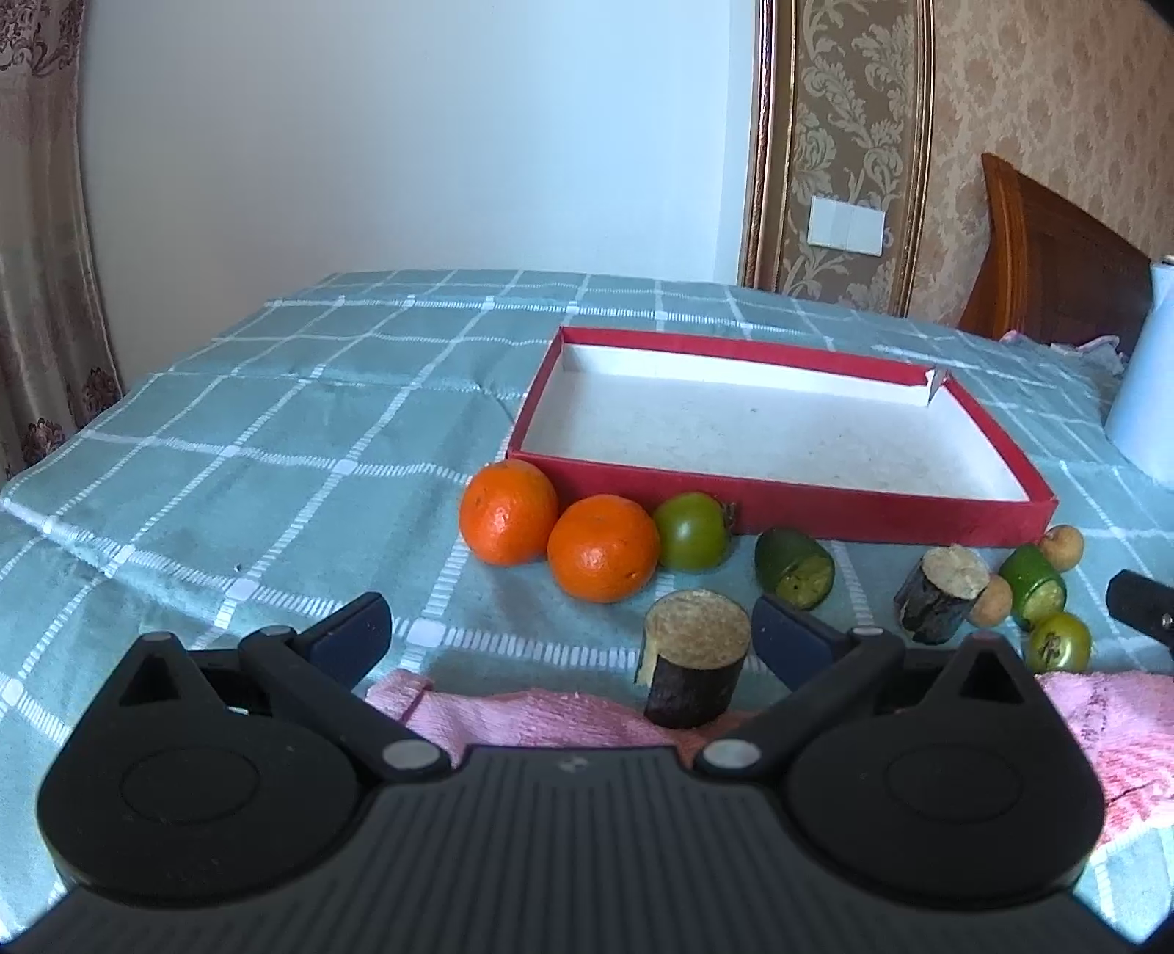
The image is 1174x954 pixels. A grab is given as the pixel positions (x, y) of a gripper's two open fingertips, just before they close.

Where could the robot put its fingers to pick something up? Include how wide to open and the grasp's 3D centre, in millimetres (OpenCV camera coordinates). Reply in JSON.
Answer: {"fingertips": [[898, 550], [974, 672]], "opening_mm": 78, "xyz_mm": [160, 62, 197]}

